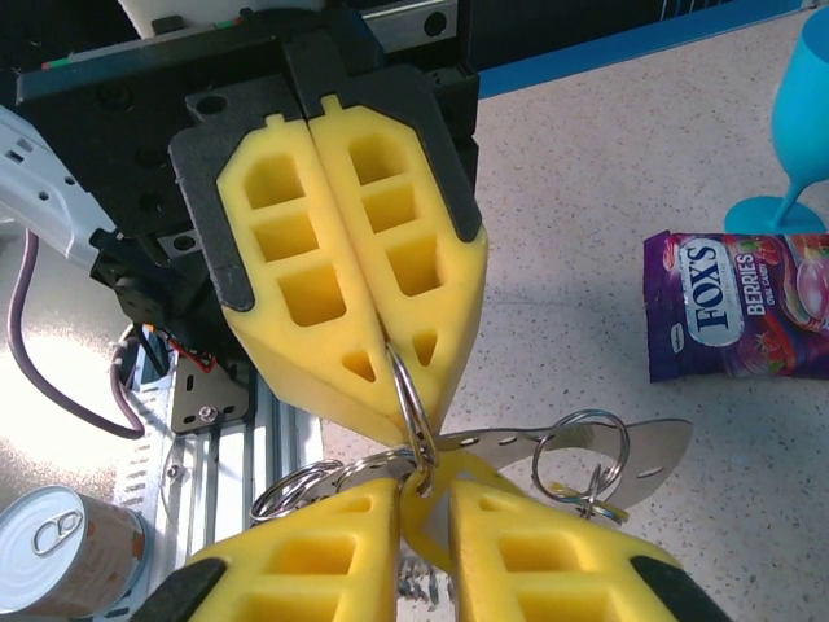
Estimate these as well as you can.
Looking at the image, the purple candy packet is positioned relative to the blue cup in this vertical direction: down.
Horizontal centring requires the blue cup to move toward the left.
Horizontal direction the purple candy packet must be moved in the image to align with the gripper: left.
